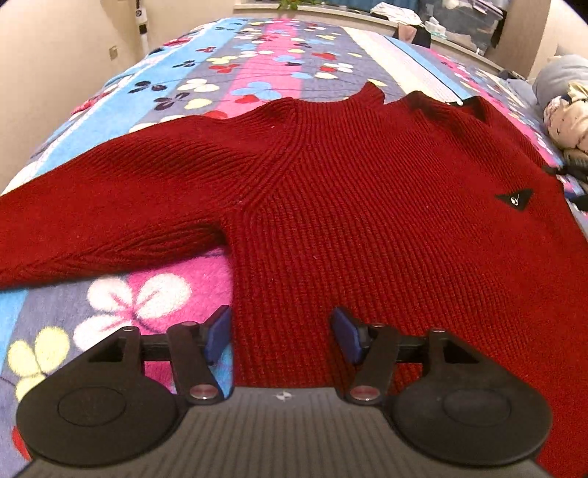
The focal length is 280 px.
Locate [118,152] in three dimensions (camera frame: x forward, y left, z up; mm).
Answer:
(210, 157, 88)

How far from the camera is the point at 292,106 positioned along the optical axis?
0.274 m

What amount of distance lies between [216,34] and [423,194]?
2.680 ft

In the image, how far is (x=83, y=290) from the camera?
0.504 feet

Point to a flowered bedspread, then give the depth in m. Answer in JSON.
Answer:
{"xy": [257, 66], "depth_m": 0.439}

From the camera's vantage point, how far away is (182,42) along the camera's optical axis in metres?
0.572

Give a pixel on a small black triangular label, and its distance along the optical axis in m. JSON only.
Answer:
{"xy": [513, 199], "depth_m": 0.244}

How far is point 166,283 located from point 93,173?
0.143m

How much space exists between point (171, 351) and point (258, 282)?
0.086 meters

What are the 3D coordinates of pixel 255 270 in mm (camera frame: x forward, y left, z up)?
(165, 18, -15)

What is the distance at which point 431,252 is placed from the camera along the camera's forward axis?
0.181 meters

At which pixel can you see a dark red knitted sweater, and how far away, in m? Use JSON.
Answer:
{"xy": [349, 191], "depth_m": 0.214}

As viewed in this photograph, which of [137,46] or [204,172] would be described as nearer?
[204,172]

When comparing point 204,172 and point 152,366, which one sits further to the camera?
point 204,172

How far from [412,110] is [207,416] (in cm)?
41.3

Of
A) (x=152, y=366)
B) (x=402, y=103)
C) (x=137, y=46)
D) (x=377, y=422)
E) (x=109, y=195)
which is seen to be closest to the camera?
(x=377, y=422)

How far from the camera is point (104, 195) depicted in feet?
0.632

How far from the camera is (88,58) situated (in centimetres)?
95.4

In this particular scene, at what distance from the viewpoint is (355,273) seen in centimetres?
16.9

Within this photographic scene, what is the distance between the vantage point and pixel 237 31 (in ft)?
2.294
